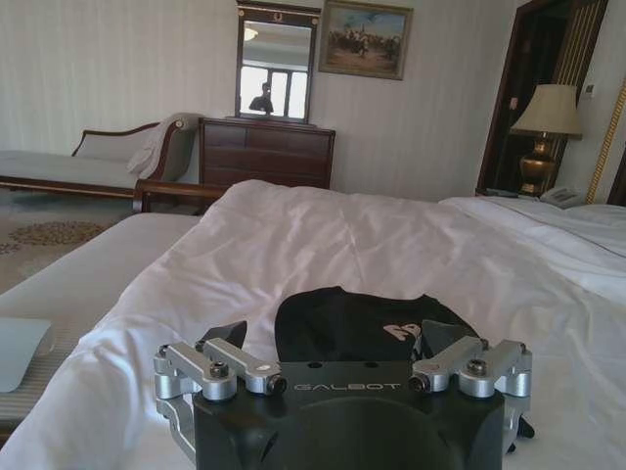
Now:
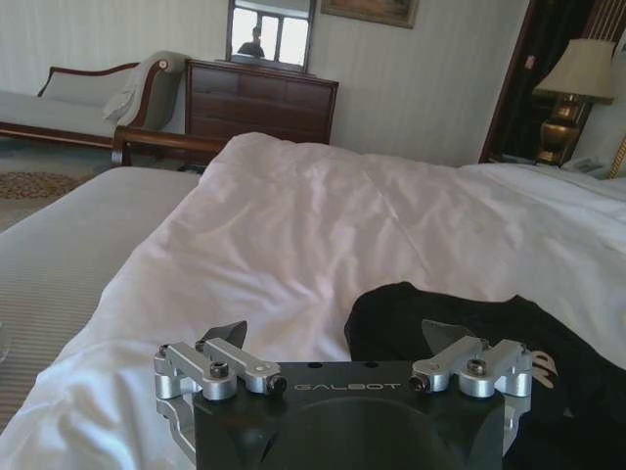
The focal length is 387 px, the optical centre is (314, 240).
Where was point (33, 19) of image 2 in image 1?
[71, 91]
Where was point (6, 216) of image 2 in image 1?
[43, 260]
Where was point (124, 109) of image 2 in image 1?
[145, 163]
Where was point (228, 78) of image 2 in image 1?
[237, 132]
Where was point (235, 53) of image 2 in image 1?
[243, 110]
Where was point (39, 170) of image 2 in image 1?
[71, 220]
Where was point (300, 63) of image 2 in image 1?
[301, 115]
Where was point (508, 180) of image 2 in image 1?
[474, 211]
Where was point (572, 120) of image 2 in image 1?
[549, 155]
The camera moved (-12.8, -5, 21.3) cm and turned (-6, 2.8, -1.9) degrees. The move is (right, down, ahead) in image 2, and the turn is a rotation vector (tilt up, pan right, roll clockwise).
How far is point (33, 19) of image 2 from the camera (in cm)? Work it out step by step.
In image 1: (71, 91)
Lens distortion: small
Without the rotation = (71, 91) rotated by (6, -2.8, 1.9) degrees = (37, 27)
Shift in y = 27 - 19 = 8 px, too small to triangulate
Depth by eye ≈ 305.5 cm
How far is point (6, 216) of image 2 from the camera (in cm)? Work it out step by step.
In image 1: (43, 260)
Lens distortion: small
Without the rotation = (43, 260) rotated by (6, -2.8, 1.9) degrees = (14, 210)
Shift in x = 14 - 6 = 8 px, too small to triangulate
Depth by eye ≈ 198.3 cm
